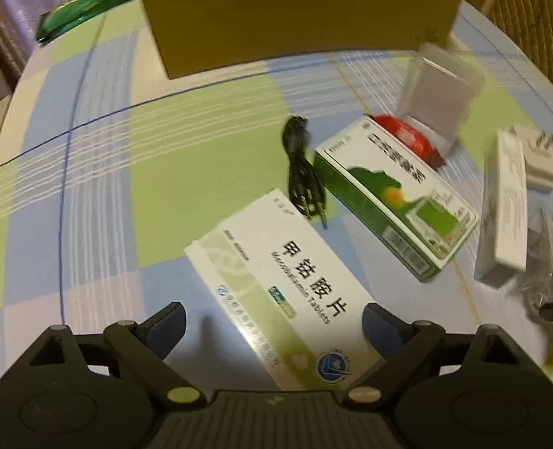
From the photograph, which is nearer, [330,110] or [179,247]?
[179,247]

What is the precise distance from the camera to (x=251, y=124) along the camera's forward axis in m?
0.256

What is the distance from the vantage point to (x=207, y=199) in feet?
0.738

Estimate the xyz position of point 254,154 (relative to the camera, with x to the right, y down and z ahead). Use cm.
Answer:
(-1.7, -5.6, 24.2)

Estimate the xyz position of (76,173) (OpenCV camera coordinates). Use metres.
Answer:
(-0.183, -0.048, 0.239)

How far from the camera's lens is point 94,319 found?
186 millimetres

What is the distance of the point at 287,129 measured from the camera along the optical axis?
240 mm

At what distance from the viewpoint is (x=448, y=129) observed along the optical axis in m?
0.220

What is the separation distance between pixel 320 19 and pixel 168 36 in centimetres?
14.7

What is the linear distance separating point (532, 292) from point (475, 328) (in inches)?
2.05

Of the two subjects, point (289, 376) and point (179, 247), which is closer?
point (289, 376)

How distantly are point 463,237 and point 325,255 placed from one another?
0.093 m

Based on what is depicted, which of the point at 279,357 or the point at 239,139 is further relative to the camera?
the point at 239,139

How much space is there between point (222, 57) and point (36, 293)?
0.912 feet

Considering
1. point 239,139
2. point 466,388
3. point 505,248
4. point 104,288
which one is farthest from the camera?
point 239,139

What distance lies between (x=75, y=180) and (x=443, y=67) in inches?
12.36

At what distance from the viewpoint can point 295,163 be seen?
22.3 centimetres

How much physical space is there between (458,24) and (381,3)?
9.15 inches

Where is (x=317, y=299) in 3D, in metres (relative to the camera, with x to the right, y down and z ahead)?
(0.026, 0.047, 0.190)

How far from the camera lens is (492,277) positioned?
0.584 feet

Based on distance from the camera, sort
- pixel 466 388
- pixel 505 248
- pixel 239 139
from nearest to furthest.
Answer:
pixel 466 388 → pixel 505 248 → pixel 239 139

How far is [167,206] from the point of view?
0.223m

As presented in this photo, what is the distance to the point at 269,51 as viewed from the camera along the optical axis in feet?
0.931
